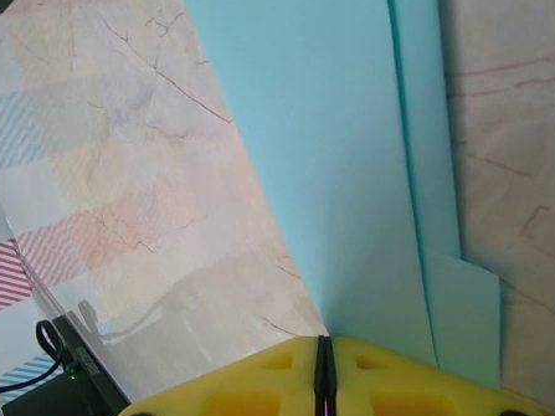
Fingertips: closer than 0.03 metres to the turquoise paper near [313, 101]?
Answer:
No
